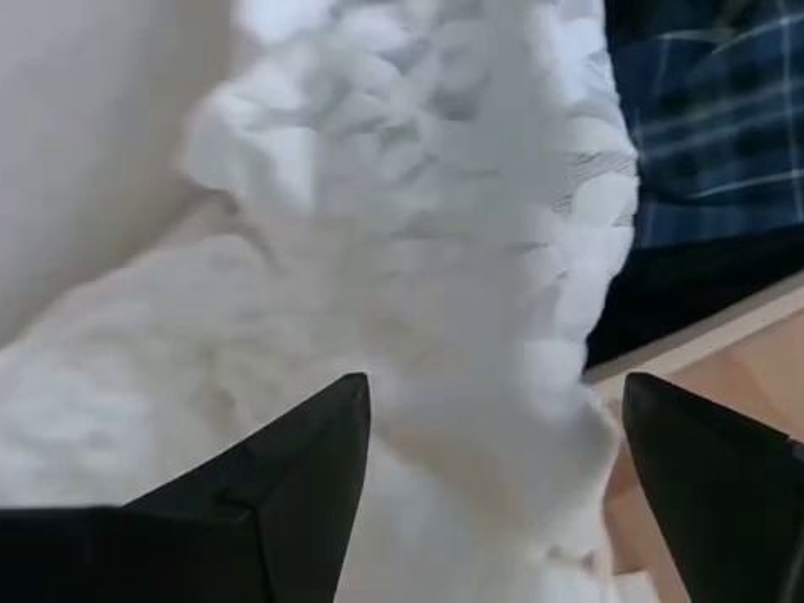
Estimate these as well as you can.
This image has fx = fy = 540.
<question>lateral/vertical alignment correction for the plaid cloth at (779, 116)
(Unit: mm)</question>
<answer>right: 74, up: 52</answer>
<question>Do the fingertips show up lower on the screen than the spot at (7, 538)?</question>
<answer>no</answer>
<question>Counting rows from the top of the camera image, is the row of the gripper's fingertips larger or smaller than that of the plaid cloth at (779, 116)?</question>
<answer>larger</answer>
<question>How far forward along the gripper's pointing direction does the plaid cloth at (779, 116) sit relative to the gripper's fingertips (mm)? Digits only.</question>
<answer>48</answer>
